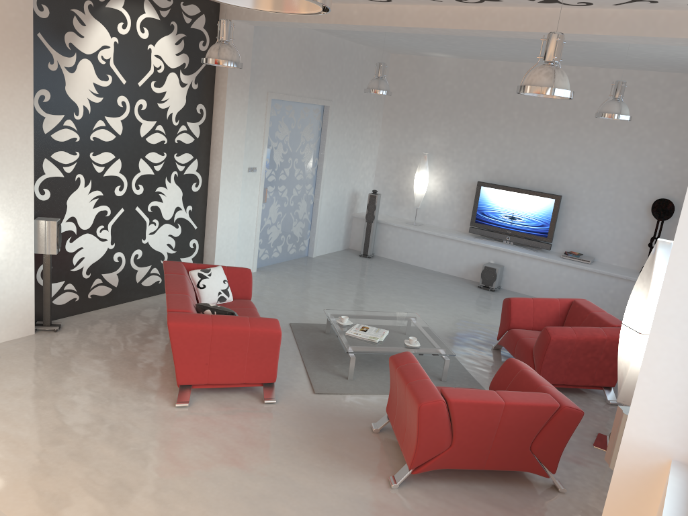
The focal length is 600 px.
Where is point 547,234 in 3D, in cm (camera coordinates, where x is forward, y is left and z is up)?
(935, -320, 36)

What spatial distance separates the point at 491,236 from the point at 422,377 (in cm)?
609

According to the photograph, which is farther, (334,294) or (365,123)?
(365,123)

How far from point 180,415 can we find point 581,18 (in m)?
4.61

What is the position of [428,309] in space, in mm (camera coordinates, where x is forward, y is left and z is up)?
(7999, -1141, -690)

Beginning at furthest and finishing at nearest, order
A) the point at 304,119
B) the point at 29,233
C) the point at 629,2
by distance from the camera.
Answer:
the point at 304,119
the point at 29,233
the point at 629,2

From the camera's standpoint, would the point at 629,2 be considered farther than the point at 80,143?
No

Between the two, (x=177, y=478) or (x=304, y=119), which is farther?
(x=304, y=119)

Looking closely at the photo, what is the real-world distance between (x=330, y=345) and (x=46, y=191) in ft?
10.5

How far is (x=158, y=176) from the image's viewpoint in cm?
685

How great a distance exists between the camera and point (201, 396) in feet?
16.3

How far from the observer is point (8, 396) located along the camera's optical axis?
15.1ft

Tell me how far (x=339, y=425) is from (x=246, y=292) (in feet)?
6.81

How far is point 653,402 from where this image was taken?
2.51 metres

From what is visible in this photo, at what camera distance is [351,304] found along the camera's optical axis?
782cm

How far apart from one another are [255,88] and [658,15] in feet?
15.9

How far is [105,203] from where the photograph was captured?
20.8ft

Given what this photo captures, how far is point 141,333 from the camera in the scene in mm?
6077

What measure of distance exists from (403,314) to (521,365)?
2.23 meters

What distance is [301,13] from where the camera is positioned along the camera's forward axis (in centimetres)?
175

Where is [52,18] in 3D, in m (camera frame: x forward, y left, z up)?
(5.40, 2.65, 2.17)

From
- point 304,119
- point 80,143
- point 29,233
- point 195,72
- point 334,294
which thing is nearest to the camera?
point 29,233

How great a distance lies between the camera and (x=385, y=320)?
255 inches
